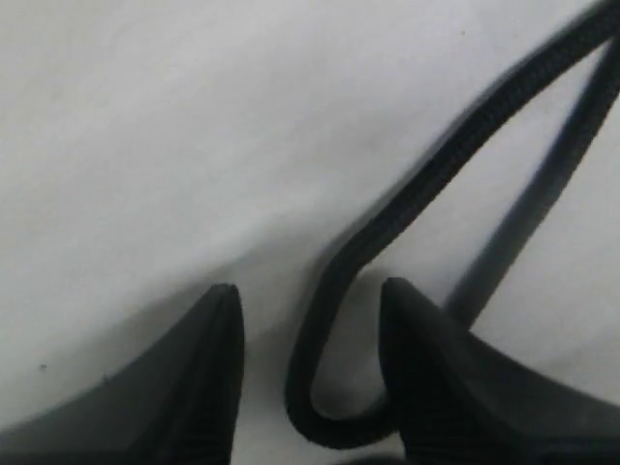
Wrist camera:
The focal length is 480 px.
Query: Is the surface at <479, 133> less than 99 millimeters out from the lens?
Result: no
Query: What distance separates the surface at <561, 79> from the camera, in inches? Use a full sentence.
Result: Measured from the camera, the surface at <561, 79> is 5.0 inches away.
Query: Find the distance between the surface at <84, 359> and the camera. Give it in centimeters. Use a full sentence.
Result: The distance from the camera to the surface at <84, 359> is 14.9 centimeters.
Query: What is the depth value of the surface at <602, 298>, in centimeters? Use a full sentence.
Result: The estimated depth of the surface at <602, 298> from the camera is 13.3 centimeters.
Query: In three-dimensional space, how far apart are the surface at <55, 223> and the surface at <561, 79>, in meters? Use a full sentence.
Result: The segment joining the surface at <55, 223> and the surface at <561, 79> has a length of 0.148 meters.
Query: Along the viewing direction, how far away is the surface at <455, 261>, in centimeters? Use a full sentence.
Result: The estimated depth of the surface at <455, 261> from the camera is 13.5 centimeters.
